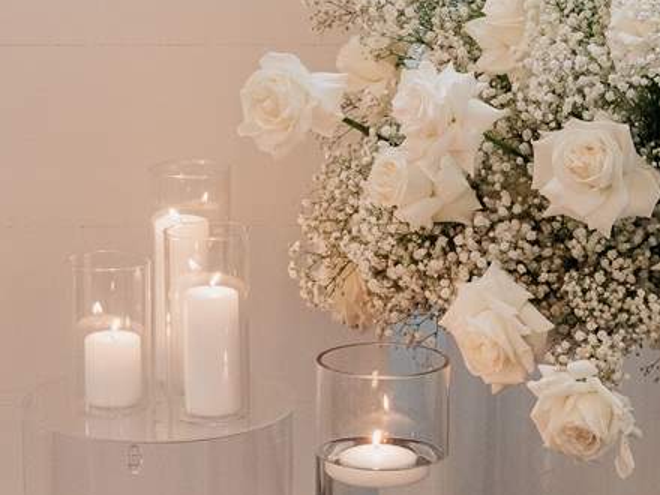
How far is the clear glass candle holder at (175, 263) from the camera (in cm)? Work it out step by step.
Edges: (193, 158), (175, 389)
True size ≈ 22.6 cm
Size in the image = √((193 − 175)² + (389 − 158)²) = 232 px
Focal length ≈ 2090 px
Distance = focal length × true size ÷ size in the image = 2090 × 22.6 ÷ 232 = 203.6 cm
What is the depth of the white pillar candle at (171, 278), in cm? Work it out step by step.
Edges: (172, 208), (172, 385)
True size ≈ 16.6 cm
Size in the image = 385 − 208 = 177 px
Distance = focal length × true size ÷ size in the image = 2090 × 16.6 ÷ 177 = 196.0 cm
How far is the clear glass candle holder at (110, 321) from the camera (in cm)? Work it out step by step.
Edges: (110, 251), (113, 413)
True size ≈ 14.7 cm
Size in the image = √((113 − 110)² + (413 − 251)²) = 162 px
Distance = focal length × true size ÷ size in the image = 2090 × 14.7 ÷ 162 = 189.6 cm
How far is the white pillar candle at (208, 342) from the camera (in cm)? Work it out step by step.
Edges: (212, 280), (212, 420)
True size ≈ 12.9 cm
Size in the image = 420 − 280 = 140 px
Distance = focal length × true size ÷ size in the image = 2090 × 12.9 ÷ 140 = 192.6 cm
